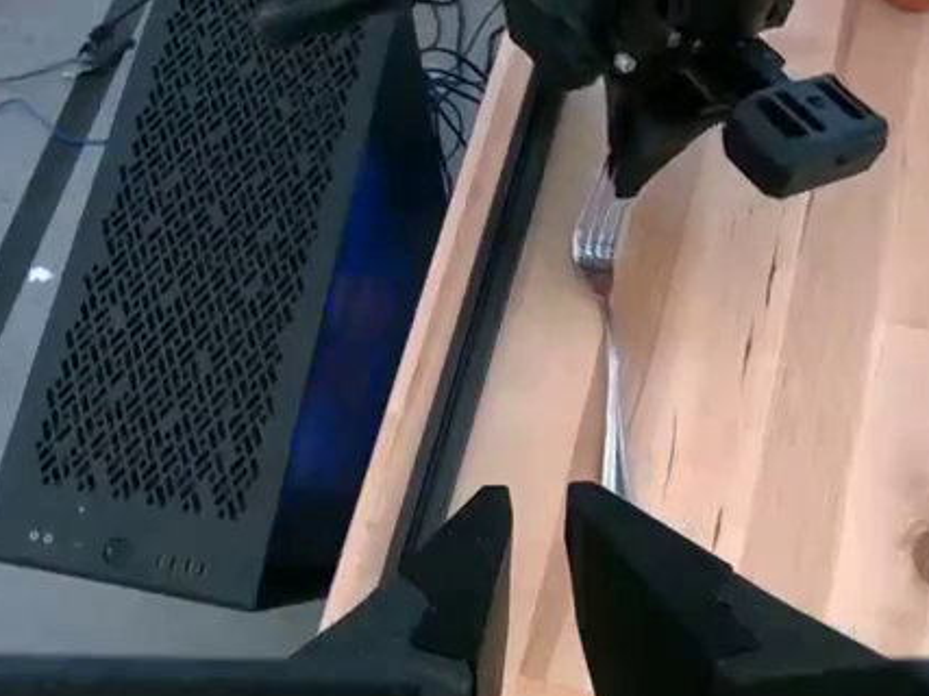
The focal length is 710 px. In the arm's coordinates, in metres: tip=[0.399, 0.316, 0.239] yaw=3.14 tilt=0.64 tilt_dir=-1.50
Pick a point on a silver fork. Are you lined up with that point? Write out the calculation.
Silver fork: at (601, 216)
Spot straight below the gripper: (532, 579)
Gap right in the image ≈ 0.041 m
Gap up in the image ≈ 0.186 m
Image right, in the arm's axes = (cos(yaw), sin(yaw)) = (cos(3.14), sin(3.14)) = (-1.000, 0.002)
Image up, in the arm's axes = (-sin(yaw), cos(yaw)) = (-0.002, -1.000)
Move = gap right * image right + gap up * image up = 0.041 * (-1.000, 0.002) + 0.186 * (-0.002, -1.000) = (-0.041, -0.186) m
Goal = tip + move = (0.399, 0.316) + (-0.041, -0.186) = (0.358, 0.130) m
Length of the move = sqrt((-0.041)^2 + (-0.186)^2) = 0.190 m
Lined up (within 0.02 m)? 0.190 >= 0.02, so no
